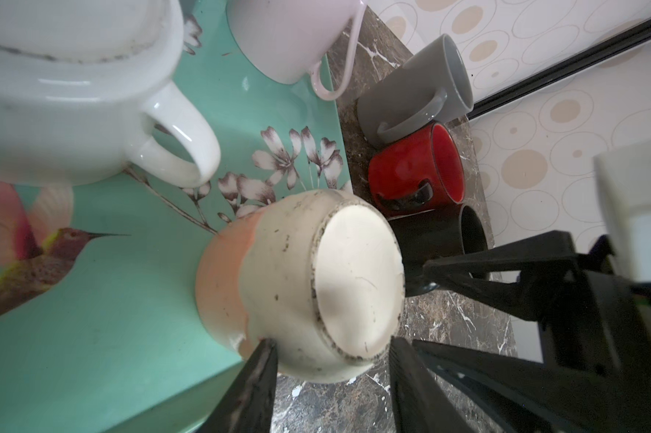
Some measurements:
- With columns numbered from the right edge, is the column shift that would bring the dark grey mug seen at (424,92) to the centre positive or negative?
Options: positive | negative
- positive
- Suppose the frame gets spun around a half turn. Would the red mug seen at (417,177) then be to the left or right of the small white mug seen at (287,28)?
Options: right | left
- left
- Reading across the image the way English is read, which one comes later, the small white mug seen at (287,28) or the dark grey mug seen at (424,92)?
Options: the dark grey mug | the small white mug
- the dark grey mug
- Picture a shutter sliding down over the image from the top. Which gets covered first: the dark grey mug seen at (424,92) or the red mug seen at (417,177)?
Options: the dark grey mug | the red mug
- the dark grey mug
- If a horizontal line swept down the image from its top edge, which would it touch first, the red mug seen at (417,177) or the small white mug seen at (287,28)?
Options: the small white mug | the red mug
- the small white mug
